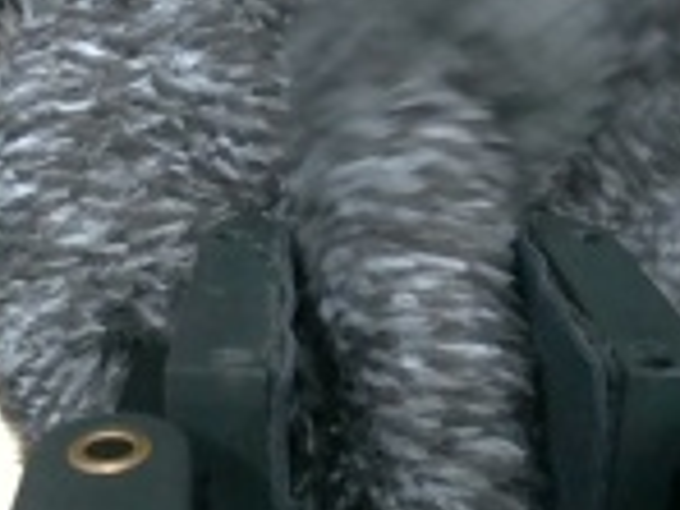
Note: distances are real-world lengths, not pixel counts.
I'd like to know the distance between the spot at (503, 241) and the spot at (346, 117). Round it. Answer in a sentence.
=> As the crow flies, the spot at (503, 241) to the spot at (346, 117) is 1 inch.
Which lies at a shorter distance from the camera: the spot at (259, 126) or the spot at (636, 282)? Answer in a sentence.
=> Looking at the spot at (259, 126) and the spot at (636, 282), what sits nearer the lens is the spot at (636, 282).
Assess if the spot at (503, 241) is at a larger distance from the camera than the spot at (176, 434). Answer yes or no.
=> Yes
